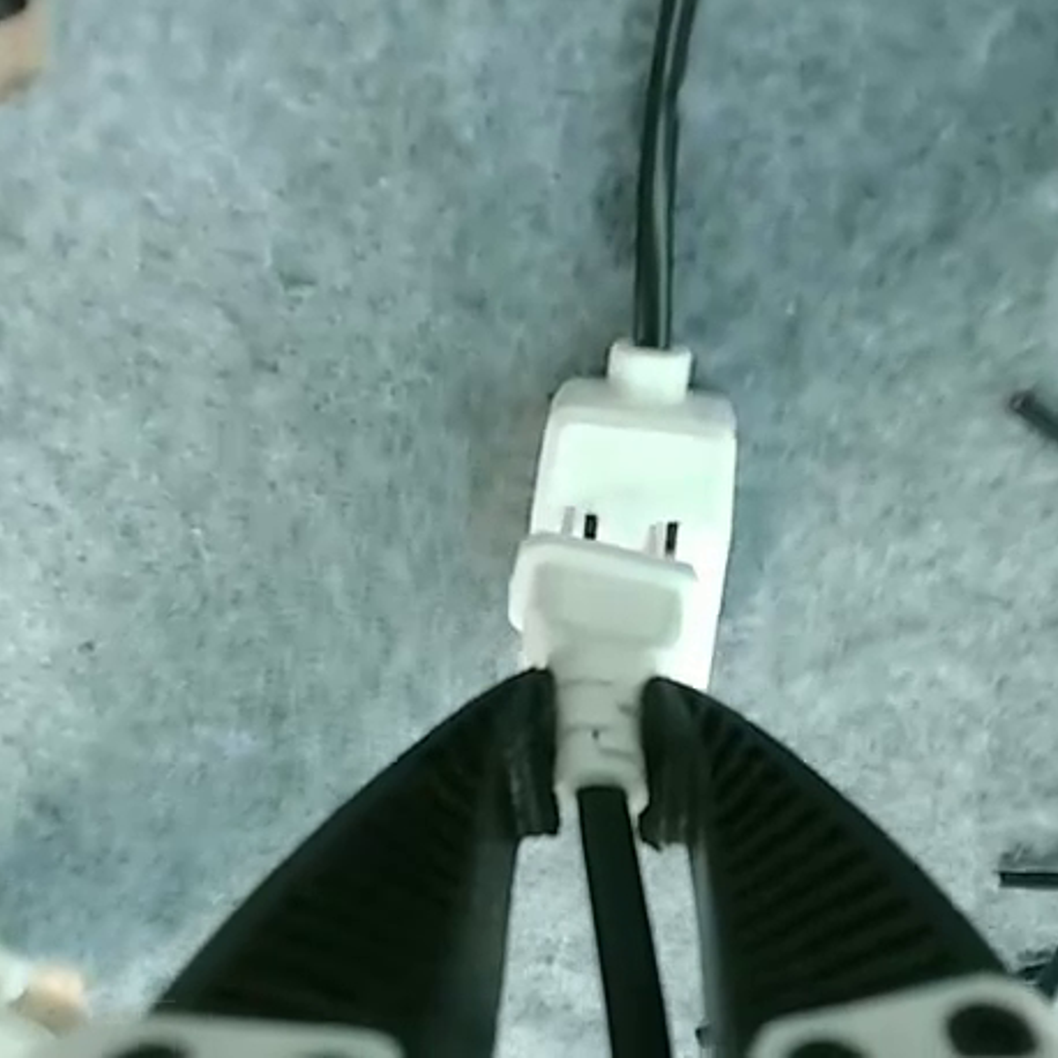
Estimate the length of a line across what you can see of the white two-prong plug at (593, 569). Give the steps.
Actual size ≈ 2.8 cm
Opposite edges: (517, 557), (721, 589)
Size in the image = sqrt((721 - 517)^2 + (589 - 557)^2) = 206 px
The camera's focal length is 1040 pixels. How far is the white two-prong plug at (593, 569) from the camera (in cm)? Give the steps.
Depth = focal length * actual size / size in the image = 1040 * 2.8 / 206 = 14.1 cm
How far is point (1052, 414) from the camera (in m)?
0.158
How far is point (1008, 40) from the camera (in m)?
0.138
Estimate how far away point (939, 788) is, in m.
0.193
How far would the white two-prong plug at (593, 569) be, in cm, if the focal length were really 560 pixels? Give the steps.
Depth = focal length * actual size / size in the image = 560 * 2.8 / 206 = 7.6 cm
